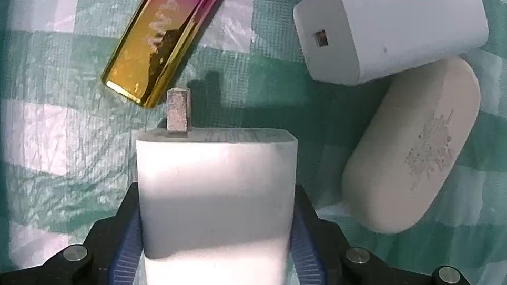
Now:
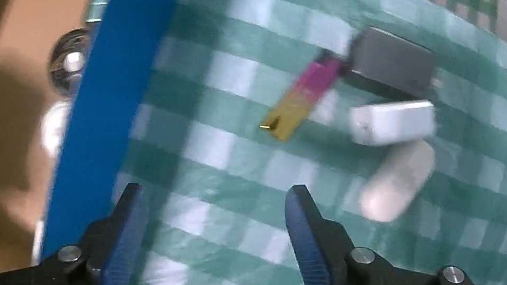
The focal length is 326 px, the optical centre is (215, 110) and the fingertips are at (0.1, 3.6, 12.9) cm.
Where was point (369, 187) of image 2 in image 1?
[365, 167]
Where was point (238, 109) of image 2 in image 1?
[64, 58]
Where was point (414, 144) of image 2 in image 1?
[442, 70]
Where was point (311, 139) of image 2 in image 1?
[215, 86]
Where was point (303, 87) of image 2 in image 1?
out of view
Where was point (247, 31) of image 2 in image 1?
out of view
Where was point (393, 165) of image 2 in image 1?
[407, 118]
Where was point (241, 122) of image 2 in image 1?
[72, 81]
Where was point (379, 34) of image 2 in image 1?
out of view
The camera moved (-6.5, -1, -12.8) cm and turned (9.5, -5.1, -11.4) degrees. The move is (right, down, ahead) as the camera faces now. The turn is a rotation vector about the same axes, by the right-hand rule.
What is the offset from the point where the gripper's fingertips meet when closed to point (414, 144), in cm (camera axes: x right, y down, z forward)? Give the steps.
In image 1: (442, 70)
Lens distortion: too large to triangulate
Depth by eye ~ 21.4 cm
Right of the camera ~ 15.2 cm
Down from the camera ~ 2.6 cm
From the fingertips = (right, down, depth) - fingertips = (15.2, 2.6, 21.4) - (0.1, 3.6, 12.9) = (15.1, -1.0, 8.5) cm
Is that point where the fingertips would close? no
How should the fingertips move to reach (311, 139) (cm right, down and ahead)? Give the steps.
In image 1: (215, 86)
Lens distortion: small
With the camera's turn undone = (215, 86) rotated by (-9.5, 5.1, 11.4) degrees = (243, 143)
Disparity in x = 243 - 311 = -68 px
Pixels from centre = 243 - 215 = 28 px
Depth = (focal length * move right - pixels from centre * move ahead) / disparity = (326 * (-6.5) - 28 * (-12.8)) / (-68) = (-2119 - (-358.4)) / (-68) = -1760.6 / (-68) = 25.9 cm
Right of the camera ~ 7.9 cm
Down from the camera ~ 2.4 cm
From the fingertips = (right, down, depth) - fingertips = (7.9, 2.4, 25.9) - (0.1, 3.6, 12.9) = (7.8, -1.2, 13.0) cm
Is that point where the fingertips would close? no
